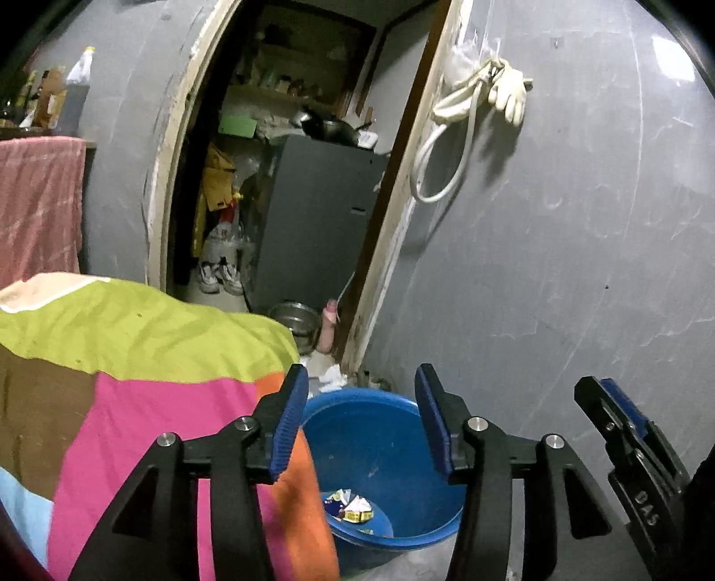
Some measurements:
- I'd like to know which is nearer the camera: point [321, 180] or point [205, 214]. Tell me briefly.
- That's point [321, 180].
- Between point [416, 213] and point [205, 214], how far is it? Tell me briefly.
- Straight line: 120.6 cm.
- is point [416, 213] behind point [470, 400] depth-wise
- Yes
- point [377, 162] further than 60 cm from cam
- Yes
- Estimate the distance between the camera and point [318, 233]. Tell me briefly.
- I'd estimate 112.8 cm.
- What's the camera depth reading for point [187, 126]? Tell me briefly.
- Close to 50.1 cm.
- What's the distance between point [377, 162] and point [187, 126]? Tell me briefly.
- Somewhere around 81.3 cm.
